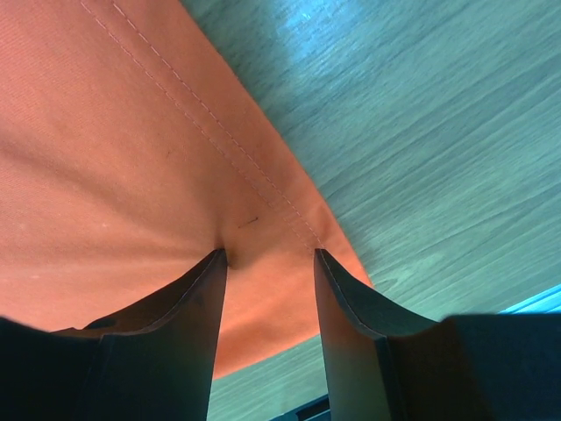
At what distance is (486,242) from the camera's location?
19.1cm

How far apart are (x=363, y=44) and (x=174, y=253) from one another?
106 millimetres

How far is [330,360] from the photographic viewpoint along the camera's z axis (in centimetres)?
10.3

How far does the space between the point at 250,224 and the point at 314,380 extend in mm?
184

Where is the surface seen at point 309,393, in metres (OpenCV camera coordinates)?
(0.023, 0.152, 0.287)

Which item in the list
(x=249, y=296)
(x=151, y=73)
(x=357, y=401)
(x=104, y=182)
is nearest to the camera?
(x=357, y=401)

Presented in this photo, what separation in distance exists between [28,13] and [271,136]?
7.1 cm

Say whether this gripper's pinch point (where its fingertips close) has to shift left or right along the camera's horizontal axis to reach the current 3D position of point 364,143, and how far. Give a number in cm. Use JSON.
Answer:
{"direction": "right", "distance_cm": 3.6}

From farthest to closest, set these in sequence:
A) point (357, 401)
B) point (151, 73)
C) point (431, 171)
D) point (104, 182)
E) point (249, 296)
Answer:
point (249, 296)
point (431, 171)
point (104, 182)
point (151, 73)
point (357, 401)

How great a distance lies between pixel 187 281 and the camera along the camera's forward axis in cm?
10.7

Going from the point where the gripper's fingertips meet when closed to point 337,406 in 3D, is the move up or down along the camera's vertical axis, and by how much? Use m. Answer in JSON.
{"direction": "down", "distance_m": 0.033}

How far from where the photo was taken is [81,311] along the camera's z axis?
161mm

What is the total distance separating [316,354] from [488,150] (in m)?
0.170

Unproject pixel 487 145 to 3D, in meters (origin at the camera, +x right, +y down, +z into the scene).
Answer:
(0.086, -0.028, 0.143)

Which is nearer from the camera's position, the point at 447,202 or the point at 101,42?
the point at 101,42

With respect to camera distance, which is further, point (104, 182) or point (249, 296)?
point (249, 296)

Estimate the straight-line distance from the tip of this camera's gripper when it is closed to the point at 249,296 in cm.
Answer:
3.7

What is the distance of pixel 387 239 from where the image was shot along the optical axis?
0.559 ft

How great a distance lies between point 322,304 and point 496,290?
17.4cm

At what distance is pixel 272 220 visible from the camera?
5.65 inches

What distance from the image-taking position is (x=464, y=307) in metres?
0.240

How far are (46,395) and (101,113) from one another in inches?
3.21

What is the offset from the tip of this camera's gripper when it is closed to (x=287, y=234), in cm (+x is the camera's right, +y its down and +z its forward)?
(0.8, -1.0, 0.2)

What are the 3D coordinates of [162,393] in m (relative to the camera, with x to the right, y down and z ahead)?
(-0.026, 0.039, 0.073)

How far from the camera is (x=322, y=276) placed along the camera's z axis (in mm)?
122

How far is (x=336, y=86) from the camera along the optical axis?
0.111 m
